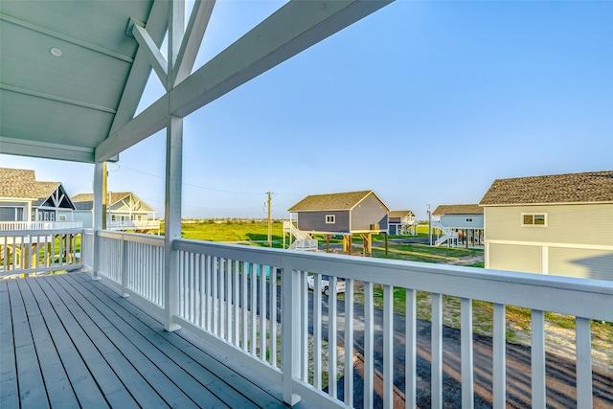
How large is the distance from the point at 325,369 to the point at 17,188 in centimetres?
1372

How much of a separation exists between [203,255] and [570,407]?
2.50 m

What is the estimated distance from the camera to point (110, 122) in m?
4.25

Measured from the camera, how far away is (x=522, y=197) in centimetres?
147

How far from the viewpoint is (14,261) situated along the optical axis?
187 inches

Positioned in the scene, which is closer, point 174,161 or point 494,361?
point 494,361

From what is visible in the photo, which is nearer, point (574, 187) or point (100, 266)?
point (574, 187)

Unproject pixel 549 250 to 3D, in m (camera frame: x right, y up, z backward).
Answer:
(1.09, -0.21, -1.31)

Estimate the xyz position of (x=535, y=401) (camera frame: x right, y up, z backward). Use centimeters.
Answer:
(73, -63, -92)

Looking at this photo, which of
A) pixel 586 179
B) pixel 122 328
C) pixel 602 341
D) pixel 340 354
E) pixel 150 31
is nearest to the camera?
pixel 602 341

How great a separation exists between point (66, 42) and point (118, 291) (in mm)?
3040

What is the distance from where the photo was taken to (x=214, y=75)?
2.05m

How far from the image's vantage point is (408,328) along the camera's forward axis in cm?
118

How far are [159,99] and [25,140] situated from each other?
2.92 m

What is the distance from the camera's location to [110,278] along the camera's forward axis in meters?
4.23

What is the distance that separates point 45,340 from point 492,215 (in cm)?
351

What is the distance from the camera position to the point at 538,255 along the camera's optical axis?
135 centimetres

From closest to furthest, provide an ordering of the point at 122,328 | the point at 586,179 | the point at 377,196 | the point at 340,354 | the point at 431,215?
the point at 586,179
the point at 431,215
the point at 122,328
the point at 340,354
the point at 377,196

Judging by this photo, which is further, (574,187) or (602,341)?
(574,187)

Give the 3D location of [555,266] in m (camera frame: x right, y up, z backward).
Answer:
(1.09, -0.27, -1.27)

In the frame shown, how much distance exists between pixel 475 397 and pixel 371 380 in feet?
6.33

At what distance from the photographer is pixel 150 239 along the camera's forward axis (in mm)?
3047

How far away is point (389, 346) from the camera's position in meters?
1.24
